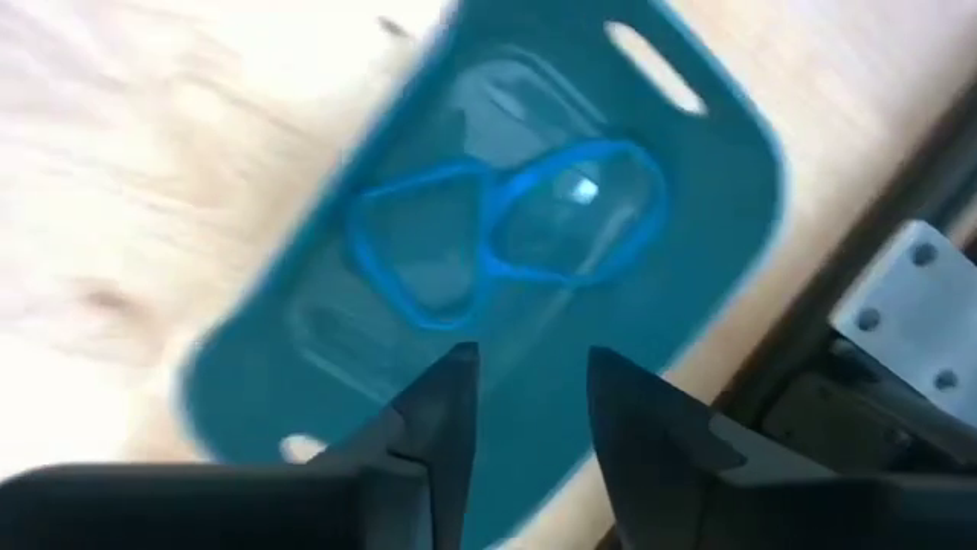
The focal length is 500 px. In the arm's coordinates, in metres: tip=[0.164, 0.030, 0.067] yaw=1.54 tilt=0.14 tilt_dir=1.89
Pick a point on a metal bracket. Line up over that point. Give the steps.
Metal bracket: pixel (904, 315)
Going straight down, the gripper lands at: (493, 265)
Error right in the picture ≈ 0.161 m
Error up in the picture ≈ -0.021 m
Picture right, in the arm's axes = (cos(yaw), sin(yaw)) = (cos(1.54), sin(1.54)) = (0.031, 1.000)
Picture up, in the arm's axes = (-sin(yaw), cos(yaw)) = (-1.000, 0.031)
Move = error right × picture right + error up × picture up = 0.161 × (0.031, 1.000) + (-0.021) × (-1.000, 0.031) = (0.026, 0.160) m
New position = tip + move = (0.164, 0.030) + (0.026, 0.160) = (0.190, 0.190) m
Distance to move = √(0.026² + 0.160²) = 0.162 m
Already lined up (within 0.02 m)? 0.162 ≥ 0.02, so no
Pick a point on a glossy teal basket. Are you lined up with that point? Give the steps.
Glossy teal basket: pixel (544, 219)
Going straight down, the gripper lands at: (493, 265)
Error right in the picture ≈ 0.018 m
Error up in the picture ≈ 0.017 m
Picture right, in the arm's axes = (cos(yaw), sin(yaw)) = (cos(1.54), sin(1.54)) = (0.031, 1.000)
Picture up, in the arm's axes = (-sin(yaw), cos(yaw)) = (-1.000, 0.031)
Move = error right × picture right + error up × picture up = 0.018 × (0.031, 1.000) + 0.017 × (-1.000, 0.031) = (-0.016, 0.019) m
New position = tip + move = (0.164, 0.030) + (-0.016, 0.019) = (0.148, 0.049) m
Distance to move = √((-0.016)² + 0.019²) = 0.025 m
Lined up (within 0.02 m)? 0.025 ≥ 0.02, so no
